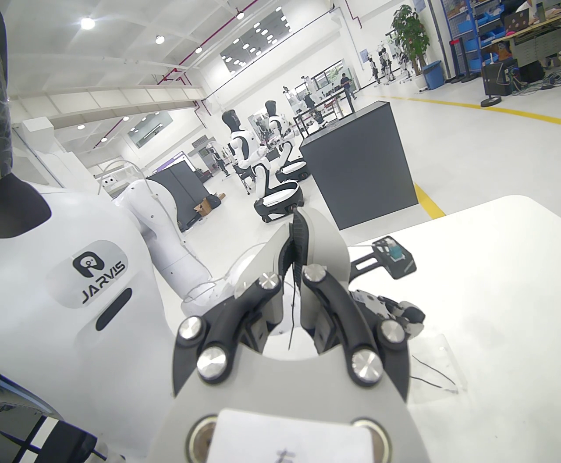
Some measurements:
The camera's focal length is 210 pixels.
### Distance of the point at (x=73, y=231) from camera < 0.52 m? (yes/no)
yes

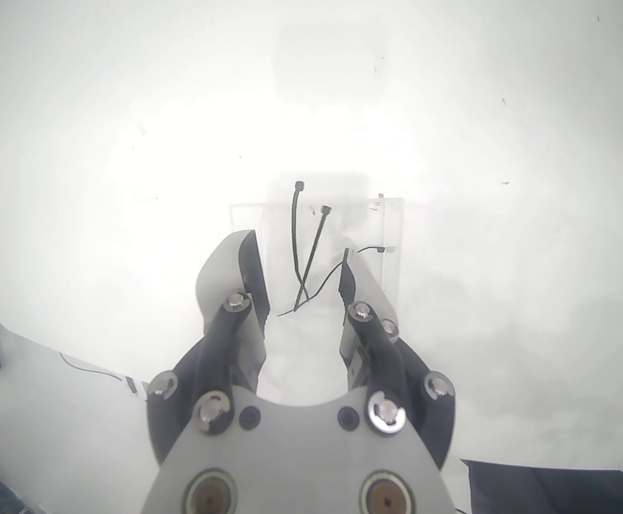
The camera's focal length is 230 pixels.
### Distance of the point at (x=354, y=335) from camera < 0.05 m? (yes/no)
no

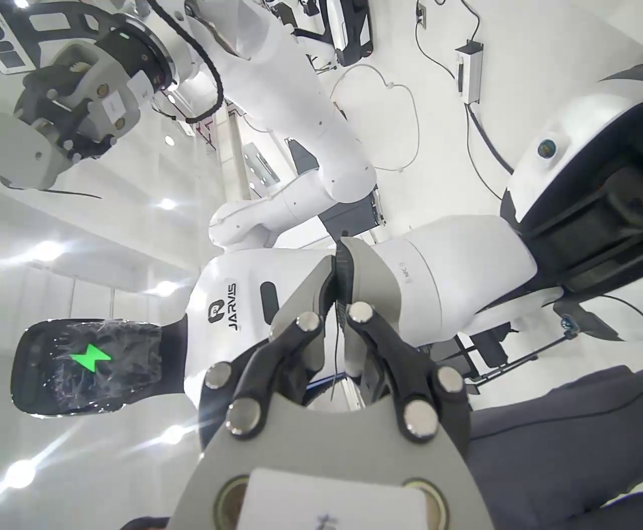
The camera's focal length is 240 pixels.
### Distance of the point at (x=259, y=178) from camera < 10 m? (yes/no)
yes

